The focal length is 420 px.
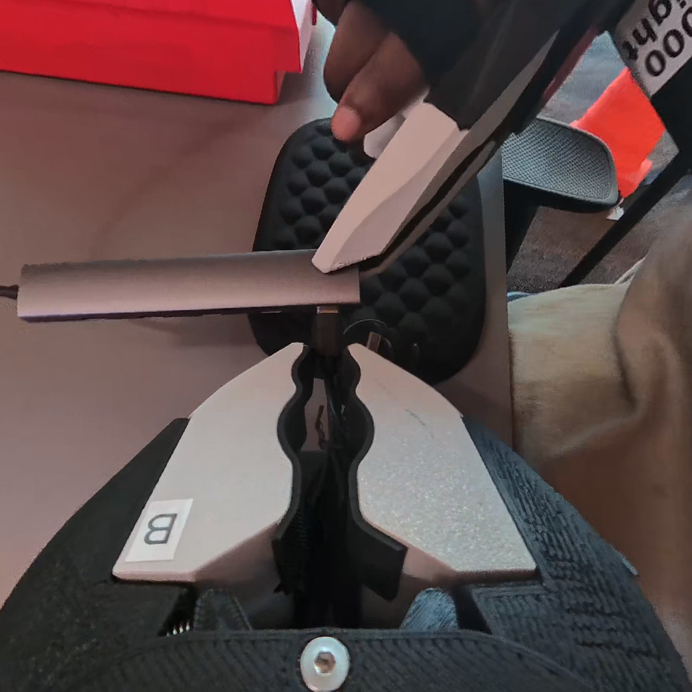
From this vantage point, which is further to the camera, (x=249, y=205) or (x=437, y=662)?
(x=249, y=205)

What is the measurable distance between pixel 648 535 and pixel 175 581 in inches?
7.40

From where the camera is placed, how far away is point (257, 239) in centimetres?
22.7

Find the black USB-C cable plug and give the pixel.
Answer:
(324, 331)

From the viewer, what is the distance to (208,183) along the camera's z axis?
0.27 meters

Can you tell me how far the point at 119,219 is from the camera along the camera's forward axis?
9.67 inches

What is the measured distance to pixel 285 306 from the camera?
5.60 inches

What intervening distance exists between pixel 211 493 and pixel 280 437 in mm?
18

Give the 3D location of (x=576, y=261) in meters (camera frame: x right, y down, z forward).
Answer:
(0.662, -0.239, 1.265)

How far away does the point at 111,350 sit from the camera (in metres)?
0.20

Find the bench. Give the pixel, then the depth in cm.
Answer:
[48,183], 25.4 cm

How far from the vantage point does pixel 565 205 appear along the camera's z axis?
15.19 inches

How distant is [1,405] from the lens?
0.604 ft

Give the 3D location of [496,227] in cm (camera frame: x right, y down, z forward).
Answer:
(9.2, -7.2, 27.0)

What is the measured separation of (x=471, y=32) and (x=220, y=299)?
0.11m

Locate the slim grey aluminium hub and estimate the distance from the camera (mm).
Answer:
(177,288), 136 mm

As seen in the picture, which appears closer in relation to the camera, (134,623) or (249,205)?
(134,623)

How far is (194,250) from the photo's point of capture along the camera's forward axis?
0.785 ft

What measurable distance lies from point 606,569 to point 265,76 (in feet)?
1.04
